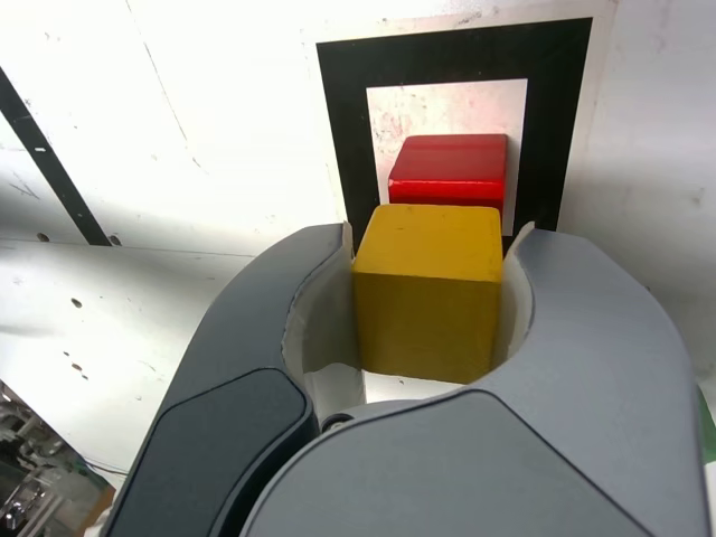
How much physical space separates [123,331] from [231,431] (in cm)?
33.9

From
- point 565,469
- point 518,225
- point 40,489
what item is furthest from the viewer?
point 40,489

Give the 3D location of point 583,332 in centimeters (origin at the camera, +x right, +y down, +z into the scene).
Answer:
(3.8, 1.1, 7.2)

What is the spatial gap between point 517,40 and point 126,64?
168 millimetres

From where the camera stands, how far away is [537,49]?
0.495ft

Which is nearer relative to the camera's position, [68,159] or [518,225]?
[518,225]

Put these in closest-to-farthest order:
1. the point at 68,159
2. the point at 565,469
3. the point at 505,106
the point at 565,469, the point at 505,106, the point at 68,159

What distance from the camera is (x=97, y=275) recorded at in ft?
1.034

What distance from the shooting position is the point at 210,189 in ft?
0.763

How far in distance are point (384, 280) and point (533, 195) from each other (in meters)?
0.105

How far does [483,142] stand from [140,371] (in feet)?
1.197

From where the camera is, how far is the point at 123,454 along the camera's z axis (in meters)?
0.565

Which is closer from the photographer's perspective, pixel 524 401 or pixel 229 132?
pixel 524 401

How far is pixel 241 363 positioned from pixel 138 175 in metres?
0.203

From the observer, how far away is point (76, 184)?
258mm

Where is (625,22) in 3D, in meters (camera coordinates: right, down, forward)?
(0.088, -0.080, 0.140)

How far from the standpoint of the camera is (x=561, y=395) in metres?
0.062

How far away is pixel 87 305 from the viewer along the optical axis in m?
0.346

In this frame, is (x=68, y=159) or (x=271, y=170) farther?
(x=68, y=159)

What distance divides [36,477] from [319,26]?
311.7 centimetres

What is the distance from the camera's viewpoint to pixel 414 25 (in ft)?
0.513

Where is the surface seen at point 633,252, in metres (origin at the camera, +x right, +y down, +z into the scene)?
(0.123, -0.007, 0.190)

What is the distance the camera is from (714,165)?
6.28 inches
